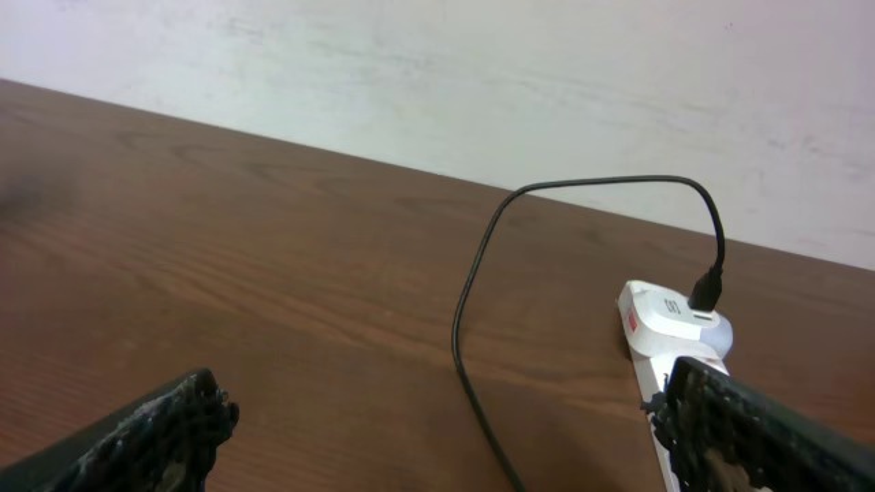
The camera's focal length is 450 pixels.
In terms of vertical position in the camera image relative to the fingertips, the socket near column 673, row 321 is further up.
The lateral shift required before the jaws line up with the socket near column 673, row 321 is 6.8 inches to the right.
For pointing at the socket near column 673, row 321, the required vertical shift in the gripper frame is down.
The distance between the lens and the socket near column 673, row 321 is 12.6 inches.
